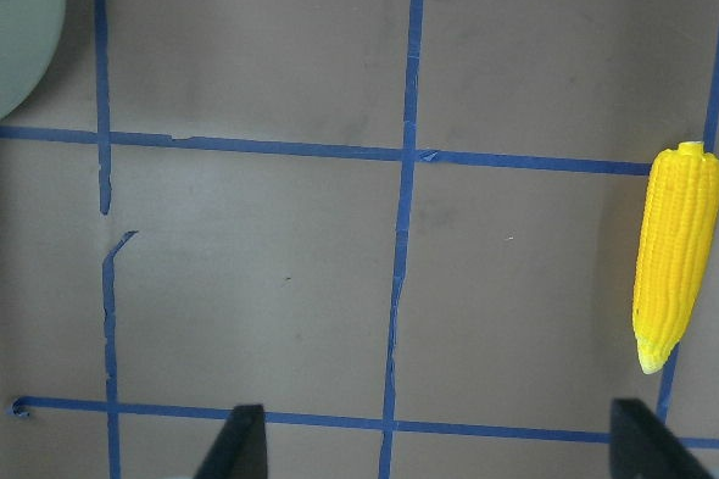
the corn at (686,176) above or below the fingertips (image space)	above
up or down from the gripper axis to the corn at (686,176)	up
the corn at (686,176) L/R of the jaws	right
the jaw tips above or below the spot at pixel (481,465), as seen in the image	above
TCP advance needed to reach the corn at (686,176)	25.8 centimeters
